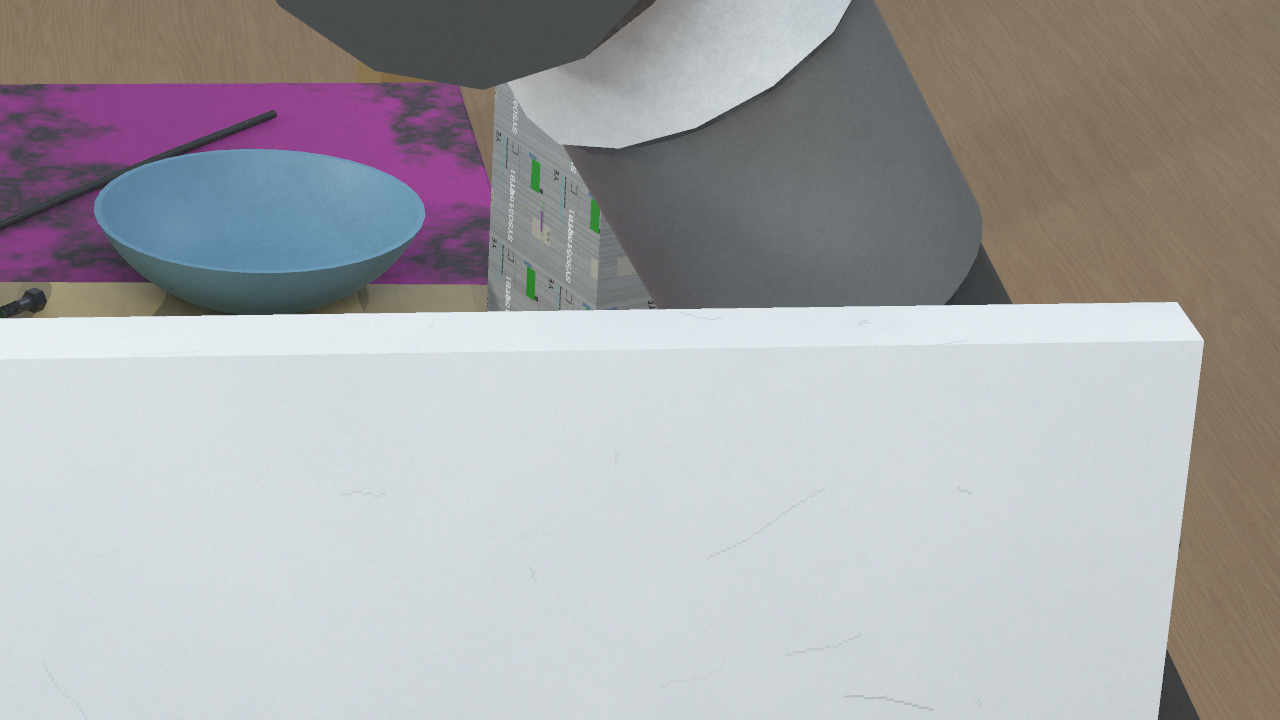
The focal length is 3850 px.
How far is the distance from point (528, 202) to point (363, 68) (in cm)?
183.5

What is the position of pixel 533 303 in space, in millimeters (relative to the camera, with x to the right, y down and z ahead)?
(-47, -25, 1700)

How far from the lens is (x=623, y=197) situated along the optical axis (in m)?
0.815

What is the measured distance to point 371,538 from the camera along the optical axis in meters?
0.786

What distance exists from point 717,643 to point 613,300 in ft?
2.790

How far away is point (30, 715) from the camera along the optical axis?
2.596 ft

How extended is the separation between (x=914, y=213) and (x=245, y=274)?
34.66 inches

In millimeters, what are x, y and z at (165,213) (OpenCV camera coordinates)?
(-219, -68, 1779)

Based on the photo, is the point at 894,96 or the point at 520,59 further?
the point at 894,96

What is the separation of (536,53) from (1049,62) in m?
3.276

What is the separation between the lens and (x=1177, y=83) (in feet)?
12.939

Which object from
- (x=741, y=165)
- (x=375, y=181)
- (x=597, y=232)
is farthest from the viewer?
(x=375, y=181)

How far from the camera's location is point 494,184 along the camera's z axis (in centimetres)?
171.2

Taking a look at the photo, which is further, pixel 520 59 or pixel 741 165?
pixel 741 165

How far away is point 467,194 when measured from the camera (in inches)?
73.76

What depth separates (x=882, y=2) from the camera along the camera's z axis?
413.1 centimetres

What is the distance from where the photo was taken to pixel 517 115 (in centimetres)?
168.2
